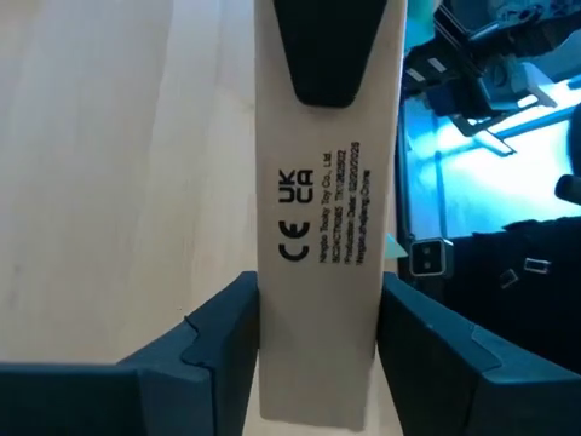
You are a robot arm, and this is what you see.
(1) For this image, determine the depth of the spot at (340, 218). Write numbers in words.
Solution: ninety millimetres
(2) From the viewpoint of this shot, is the spot at (495, 202) under 2000 millimetres away? Yes or no?
Solution: no
(3) Is the spot at (368, 237) nearer the camera than the spot at (246, 36) is? Yes or no?
Solution: yes
(4) What's the 3D distance the spot at (183, 241) to the spot at (531, 158)? Write numbers in words.
Solution: three thousand one hundred fifty-three millimetres
(5) Which lies at the greater depth: the spot at (531, 158) or the spot at (29, 159)?
Solution: the spot at (531, 158)
(6) How long would a straight line from the spot at (495, 202) to the spot at (246, 36) be? Write numbers in words.
Solution: two thousand nine hundred forty-two millimetres
(7) How far is the spot at (183, 241) from me, looking through this camera? Write numbers in words.
Solution: three hundred nine millimetres
